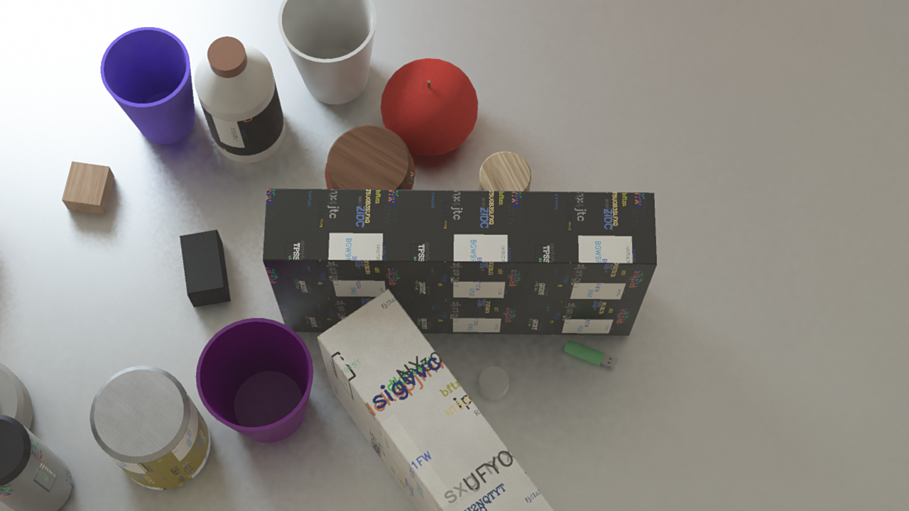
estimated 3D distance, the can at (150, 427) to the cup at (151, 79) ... 0.3 metres
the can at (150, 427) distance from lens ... 1.1 metres
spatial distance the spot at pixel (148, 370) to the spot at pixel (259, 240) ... 0.2 metres
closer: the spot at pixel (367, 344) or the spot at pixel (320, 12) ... the spot at pixel (367, 344)
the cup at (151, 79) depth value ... 1.3 metres
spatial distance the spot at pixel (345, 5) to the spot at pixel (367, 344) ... 0.3 metres
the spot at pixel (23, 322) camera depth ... 1.2 metres
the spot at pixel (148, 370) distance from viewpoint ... 1.1 metres
